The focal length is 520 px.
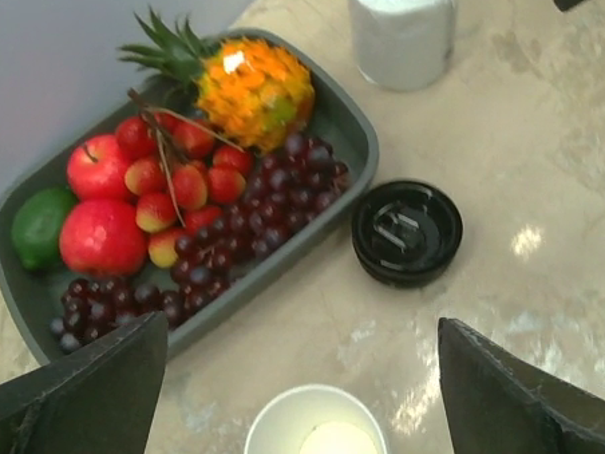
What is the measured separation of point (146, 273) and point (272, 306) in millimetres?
131

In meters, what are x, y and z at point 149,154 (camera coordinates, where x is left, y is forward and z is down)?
(0.143, 0.498, -0.067)

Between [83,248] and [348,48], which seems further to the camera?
[348,48]

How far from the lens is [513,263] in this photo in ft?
1.444

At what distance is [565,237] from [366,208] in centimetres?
17.6

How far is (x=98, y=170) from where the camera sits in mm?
507

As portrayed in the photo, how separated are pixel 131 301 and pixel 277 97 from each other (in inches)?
8.60

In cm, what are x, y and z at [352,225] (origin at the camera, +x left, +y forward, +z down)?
(-4.1, 42.8, -0.1)

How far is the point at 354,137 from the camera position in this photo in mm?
495

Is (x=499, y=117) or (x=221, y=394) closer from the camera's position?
(x=221, y=394)

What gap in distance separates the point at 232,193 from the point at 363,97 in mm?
178

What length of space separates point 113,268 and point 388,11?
0.333 meters

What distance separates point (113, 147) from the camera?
51.3 cm

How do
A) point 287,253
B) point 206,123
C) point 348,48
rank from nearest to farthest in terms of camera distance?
1. point 287,253
2. point 206,123
3. point 348,48

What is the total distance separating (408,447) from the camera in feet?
1.309

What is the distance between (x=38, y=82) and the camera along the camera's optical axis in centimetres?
51.3

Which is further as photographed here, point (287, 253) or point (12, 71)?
point (12, 71)

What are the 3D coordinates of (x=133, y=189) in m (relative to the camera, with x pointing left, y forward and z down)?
(0.158, 0.496, -0.035)

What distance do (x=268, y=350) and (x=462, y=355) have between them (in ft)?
1.177

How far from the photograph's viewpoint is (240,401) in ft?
1.472

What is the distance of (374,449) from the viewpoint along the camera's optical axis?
15.05 inches

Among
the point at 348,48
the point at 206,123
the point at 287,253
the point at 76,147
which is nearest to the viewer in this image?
the point at 287,253

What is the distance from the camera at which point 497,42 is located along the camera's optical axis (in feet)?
1.778
